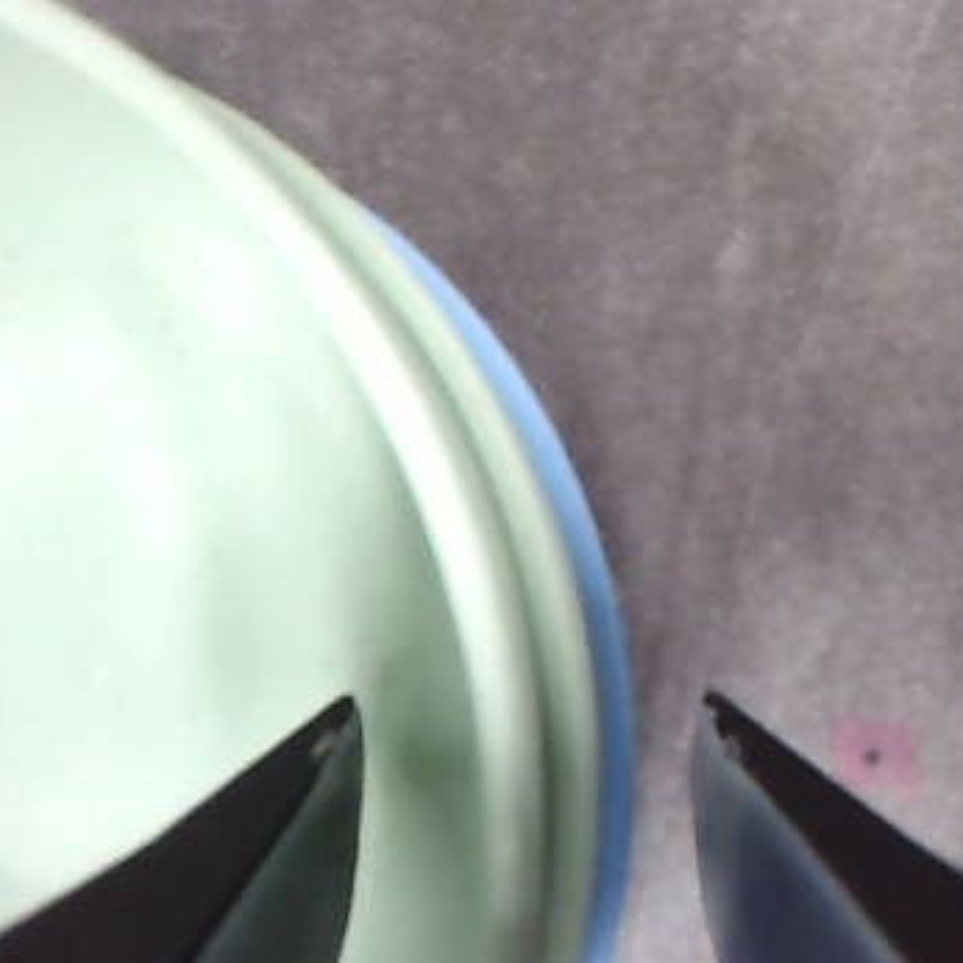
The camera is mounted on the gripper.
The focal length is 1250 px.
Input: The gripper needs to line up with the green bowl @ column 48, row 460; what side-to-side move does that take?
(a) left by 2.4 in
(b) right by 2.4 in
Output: a
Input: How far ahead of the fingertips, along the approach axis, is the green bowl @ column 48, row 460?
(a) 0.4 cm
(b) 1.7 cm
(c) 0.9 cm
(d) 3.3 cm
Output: d
